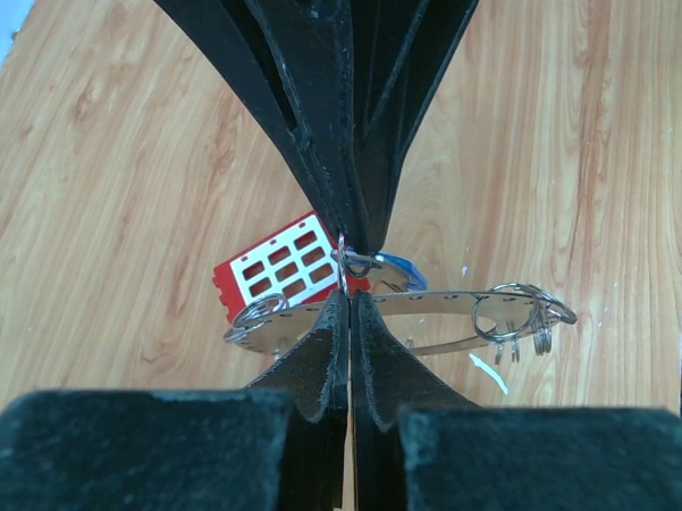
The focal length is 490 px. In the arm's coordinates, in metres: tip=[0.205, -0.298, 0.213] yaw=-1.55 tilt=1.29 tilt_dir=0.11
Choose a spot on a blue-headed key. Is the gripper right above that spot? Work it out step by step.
Blue-headed key: pixel (405, 270)
Spot straight below the gripper: (441, 379)
Offset right in the image ≈ 0.014 m (measured parallel to the ground, though from here the point appears left of the landing spot)
Offset up in the image ≈ 0.014 m
Image right, in the arm's axes = (cos(yaw), sin(yaw)) = (cos(-1.55), sin(-1.55)) = (0.021, -1.000)
Image up, in the arm's axes = (-sin(yaw), cos(yaw)) = (1.000, 0.021)
Move = offset right × image right + offset up × image up = 0.014 × (0.021, -1.000) + 0.014 × (1.000, 0.021) = (0.014, -0.014) m
Target = tip + move = (0.205, -0.298) + (0.014, -0.014) = (0.219, -0.312) m
Distance to move = √(0.014² + (-0.014)²) = 0.01980 m
Lined up (within 0.02 m)? 0.01980 < 0.02, so yes
